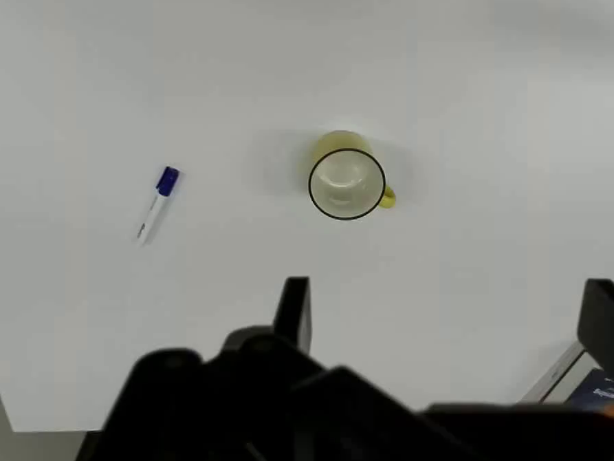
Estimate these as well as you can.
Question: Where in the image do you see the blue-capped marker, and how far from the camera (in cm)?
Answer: (156, 202), 73 centimeters

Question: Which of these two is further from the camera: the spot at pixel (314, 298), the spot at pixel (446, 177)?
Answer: the spot at pixel (314, 298)

